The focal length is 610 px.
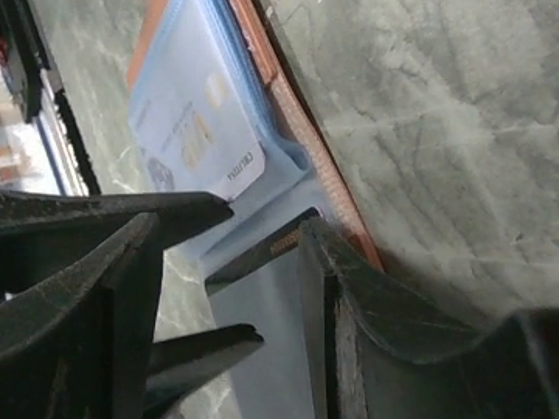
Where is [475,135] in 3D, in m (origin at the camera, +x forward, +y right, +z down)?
(0.109, 0.035, -0.013)

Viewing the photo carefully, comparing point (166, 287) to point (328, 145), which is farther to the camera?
point (166, 287)

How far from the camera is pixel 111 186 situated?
1.091 feet

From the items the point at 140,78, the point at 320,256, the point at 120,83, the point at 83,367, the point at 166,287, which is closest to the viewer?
the point at 83,367

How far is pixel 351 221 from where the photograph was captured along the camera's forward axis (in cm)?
14.3

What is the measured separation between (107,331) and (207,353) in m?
0.055

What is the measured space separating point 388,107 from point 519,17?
0.118ft

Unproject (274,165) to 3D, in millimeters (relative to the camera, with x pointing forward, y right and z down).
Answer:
(152, -1, -11)

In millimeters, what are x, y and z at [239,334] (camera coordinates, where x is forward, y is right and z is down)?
(156, -10, 31)

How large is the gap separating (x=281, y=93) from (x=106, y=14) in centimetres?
14.7

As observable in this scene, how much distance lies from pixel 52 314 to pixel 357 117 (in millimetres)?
79

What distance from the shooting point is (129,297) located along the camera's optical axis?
0.112 metres

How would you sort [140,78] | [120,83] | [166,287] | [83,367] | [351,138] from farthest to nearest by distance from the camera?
[166,287] > [120,83] > [140,78] > [351,138] > [83,367]

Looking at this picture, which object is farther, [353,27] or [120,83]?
[120,83]

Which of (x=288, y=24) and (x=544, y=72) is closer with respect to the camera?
(x=544, y=72)

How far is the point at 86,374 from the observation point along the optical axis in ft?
0.287

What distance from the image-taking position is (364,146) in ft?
0.447

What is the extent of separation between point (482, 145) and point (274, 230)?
0.074 meters

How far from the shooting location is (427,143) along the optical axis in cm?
11.9

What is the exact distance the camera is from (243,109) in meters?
0.152

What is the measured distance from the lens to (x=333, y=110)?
0.142m

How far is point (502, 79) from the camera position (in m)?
0.101

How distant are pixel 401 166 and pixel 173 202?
0.217 feet
